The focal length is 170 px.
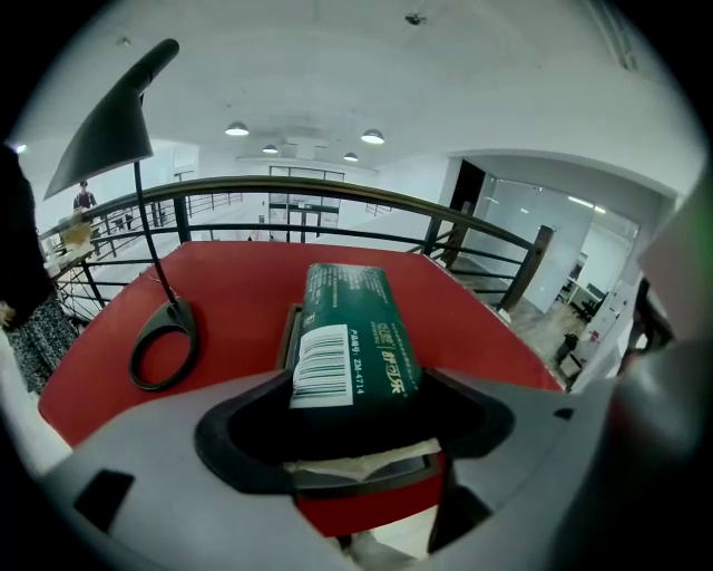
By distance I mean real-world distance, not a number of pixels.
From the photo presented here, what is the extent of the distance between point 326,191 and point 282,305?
597 mm

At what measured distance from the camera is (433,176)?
333.0 cm

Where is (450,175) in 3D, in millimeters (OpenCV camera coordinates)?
(2011, -2454, 3034)

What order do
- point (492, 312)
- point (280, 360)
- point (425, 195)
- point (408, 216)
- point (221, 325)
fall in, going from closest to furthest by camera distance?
point (280, 360)
point (221, 325)
point (492, 312)
point (408, 216)
point (425, 195)

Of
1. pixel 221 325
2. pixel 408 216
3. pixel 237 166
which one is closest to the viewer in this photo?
pixel 221 325

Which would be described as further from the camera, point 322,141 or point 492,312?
point 322,141

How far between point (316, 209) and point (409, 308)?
8.408 metres

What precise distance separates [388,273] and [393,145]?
5.588 m

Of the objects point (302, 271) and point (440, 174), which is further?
point (440, 174)

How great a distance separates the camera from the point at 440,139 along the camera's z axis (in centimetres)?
253.8

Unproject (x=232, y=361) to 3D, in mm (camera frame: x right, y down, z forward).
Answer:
(-203, 120, 217)

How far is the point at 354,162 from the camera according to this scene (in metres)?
5.804

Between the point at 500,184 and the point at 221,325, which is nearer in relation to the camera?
the point at 221,325

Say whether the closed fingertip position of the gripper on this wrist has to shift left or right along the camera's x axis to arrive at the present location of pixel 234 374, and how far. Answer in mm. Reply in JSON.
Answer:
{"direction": "left", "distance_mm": 196}

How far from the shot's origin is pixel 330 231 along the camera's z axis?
0.865m

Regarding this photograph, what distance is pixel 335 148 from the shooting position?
5187 millimetres

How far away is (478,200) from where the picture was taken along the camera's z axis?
3.586 meters

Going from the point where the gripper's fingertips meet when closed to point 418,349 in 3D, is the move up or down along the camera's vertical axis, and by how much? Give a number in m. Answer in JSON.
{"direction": "down", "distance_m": 0.072}

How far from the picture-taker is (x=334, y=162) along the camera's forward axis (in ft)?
18.555

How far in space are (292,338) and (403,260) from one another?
2.171 ft

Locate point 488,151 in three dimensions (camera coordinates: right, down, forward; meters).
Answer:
(2.032, -2.140, 1.806)

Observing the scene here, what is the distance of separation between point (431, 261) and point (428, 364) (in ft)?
2.080

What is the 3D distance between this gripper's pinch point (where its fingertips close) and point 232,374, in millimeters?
233

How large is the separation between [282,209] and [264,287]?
28.154 ft

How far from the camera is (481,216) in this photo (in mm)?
3859

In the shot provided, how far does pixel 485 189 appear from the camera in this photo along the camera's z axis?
11.259 feet

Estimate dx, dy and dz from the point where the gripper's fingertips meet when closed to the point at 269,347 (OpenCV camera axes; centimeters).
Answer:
(-16.3, 5.1, 14.9)
